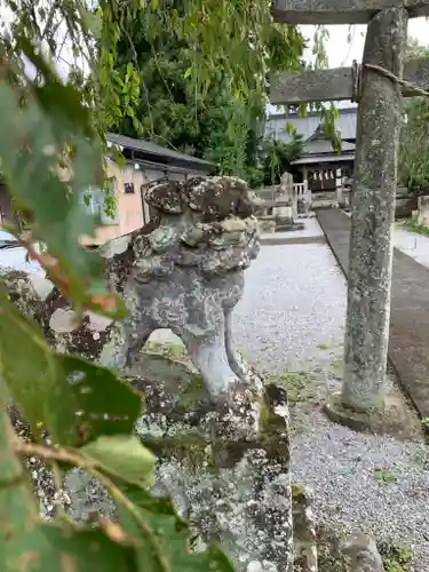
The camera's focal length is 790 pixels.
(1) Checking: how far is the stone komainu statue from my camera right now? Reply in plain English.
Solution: Around 247 cm.
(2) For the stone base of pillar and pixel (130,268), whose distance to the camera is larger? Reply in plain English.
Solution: My answer is the stone base of pillar.
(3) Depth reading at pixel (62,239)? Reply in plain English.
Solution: Pixel (62,239) sits about 112 cm away.
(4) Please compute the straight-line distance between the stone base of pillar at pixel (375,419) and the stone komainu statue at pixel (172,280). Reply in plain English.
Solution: Best guess: 219 cm.
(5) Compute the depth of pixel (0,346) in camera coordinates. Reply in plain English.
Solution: The camera is 116 cm from pixel (0,346).
